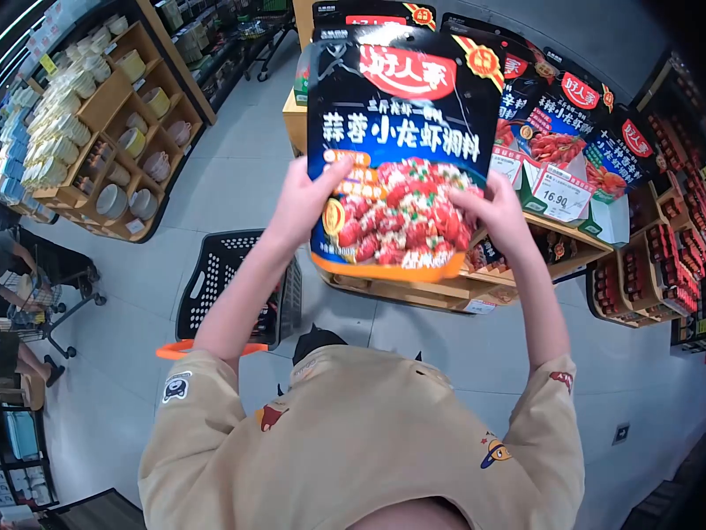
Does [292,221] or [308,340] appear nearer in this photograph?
[292,221]

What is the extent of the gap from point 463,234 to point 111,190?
1.98 m

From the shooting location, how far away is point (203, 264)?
98.7cm

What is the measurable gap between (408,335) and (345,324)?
361 millimetres

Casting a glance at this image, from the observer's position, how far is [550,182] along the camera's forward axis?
372mm

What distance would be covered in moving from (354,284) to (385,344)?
374 mm

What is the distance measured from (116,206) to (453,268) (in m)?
1.90

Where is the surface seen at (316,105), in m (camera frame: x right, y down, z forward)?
(-0.031, -0.149, 0.220)

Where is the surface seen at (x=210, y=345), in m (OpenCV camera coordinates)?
(-0.180, 0.102, 0.299)

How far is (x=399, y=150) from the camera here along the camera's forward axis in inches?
8.96

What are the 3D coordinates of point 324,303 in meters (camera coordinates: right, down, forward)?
(-0.156, 0.211, 1.479)

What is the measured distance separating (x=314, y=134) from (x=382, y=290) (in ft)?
3.88

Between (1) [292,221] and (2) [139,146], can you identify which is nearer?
(1) [292,221]

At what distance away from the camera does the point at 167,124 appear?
5.180 feet

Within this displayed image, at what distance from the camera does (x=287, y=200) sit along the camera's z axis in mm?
243

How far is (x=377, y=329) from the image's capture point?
1.42 m

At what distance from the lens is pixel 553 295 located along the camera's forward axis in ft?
0.84

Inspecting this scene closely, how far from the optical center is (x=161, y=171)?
1605 millimetres

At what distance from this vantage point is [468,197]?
0.802ft

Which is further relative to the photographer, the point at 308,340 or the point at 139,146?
the point at 139,146

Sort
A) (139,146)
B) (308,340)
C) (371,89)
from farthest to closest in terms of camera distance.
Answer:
(139,146) → (308,340) → (371,89)

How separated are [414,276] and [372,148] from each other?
13.4 centimetres

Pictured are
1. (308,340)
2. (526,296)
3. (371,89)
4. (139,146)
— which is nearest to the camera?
(371,89)
